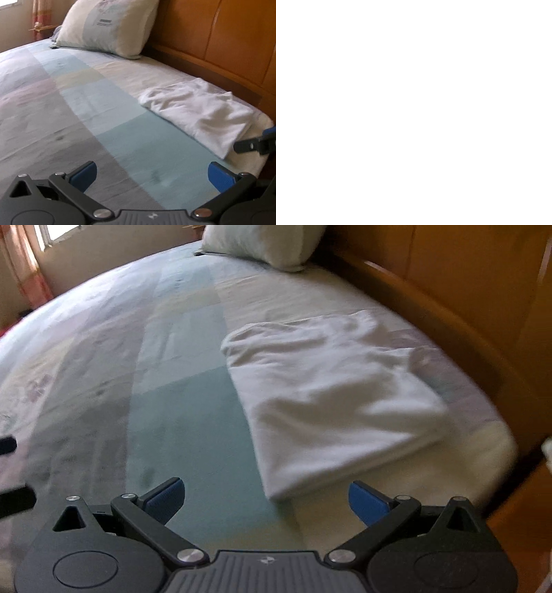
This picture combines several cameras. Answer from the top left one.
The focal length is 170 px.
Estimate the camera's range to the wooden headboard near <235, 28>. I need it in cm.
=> In this image, the depth of the wooden headboard near <235, 28> is roughly 51.6 cm.
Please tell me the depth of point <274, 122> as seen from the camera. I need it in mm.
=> Point <274, 122> is at a depth of 462 mm.
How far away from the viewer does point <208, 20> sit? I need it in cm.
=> The distance from the camera to point <208, 20> is 59.3 cm.
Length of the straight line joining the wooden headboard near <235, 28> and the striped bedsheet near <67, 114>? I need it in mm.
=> The straight-line distance between the wooden headboard near <235, 28> and the striped bedsheet near <67, 114> is 637 mm.
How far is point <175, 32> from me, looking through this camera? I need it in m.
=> Point <175, 32> is at a depth of 0.720 m.
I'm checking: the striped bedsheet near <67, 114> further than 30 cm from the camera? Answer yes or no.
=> Yes.
